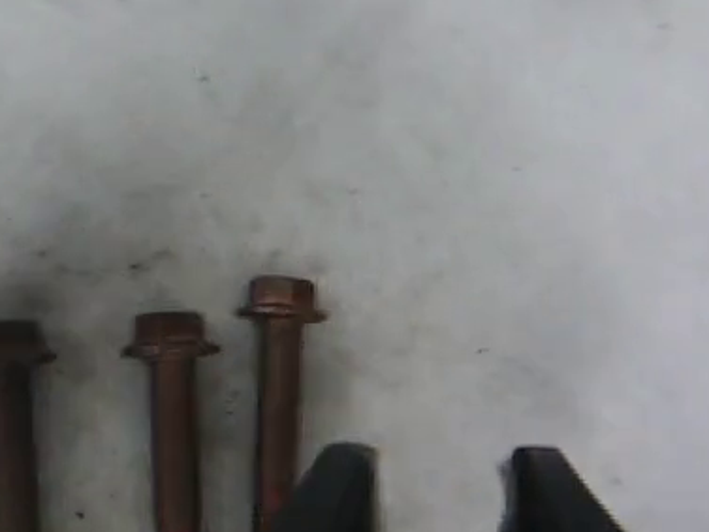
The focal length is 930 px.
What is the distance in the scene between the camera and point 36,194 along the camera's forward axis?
0.21 m

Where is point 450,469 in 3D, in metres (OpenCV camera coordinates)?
(0.023, 0.048, 0.220)

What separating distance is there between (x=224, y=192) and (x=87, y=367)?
5.0 centimetres

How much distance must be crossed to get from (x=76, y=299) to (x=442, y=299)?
8.5 cm

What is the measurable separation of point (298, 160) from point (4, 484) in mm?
95

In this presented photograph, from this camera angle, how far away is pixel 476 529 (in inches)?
8.63

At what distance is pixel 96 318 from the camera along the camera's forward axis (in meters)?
0.21

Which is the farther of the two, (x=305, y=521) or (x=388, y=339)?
(x=388, y=339)

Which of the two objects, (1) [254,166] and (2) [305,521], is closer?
(2) [305,521]

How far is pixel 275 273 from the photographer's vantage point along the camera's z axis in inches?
8.65

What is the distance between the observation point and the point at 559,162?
0.25 meters

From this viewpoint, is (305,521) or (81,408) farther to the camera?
(81,408)

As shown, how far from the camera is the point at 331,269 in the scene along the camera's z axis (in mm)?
224

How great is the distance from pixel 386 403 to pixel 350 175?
56mm

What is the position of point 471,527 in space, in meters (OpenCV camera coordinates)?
(0.028, 0.062, 0.219)

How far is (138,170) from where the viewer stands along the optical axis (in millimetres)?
216

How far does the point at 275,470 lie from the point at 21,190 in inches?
3.23

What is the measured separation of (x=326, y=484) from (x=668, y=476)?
0.525 feet

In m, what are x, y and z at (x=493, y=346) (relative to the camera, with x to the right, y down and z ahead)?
(0.035, 0.020, 0.230)

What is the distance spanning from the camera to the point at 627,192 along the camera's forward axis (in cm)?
25.0

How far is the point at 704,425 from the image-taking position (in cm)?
24.1
